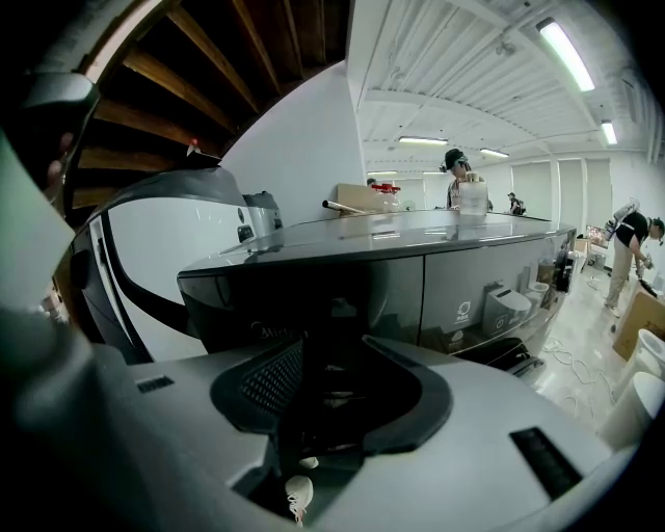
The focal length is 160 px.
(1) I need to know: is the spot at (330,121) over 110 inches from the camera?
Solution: no
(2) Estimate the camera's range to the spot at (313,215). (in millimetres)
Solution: 1482 millimetres
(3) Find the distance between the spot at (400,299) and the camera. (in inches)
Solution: 3.8 inches
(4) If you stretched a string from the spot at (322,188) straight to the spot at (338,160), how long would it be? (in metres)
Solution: 0.313 metres
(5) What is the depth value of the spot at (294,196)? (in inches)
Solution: 55.3 inches
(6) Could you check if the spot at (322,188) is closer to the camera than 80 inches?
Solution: yes
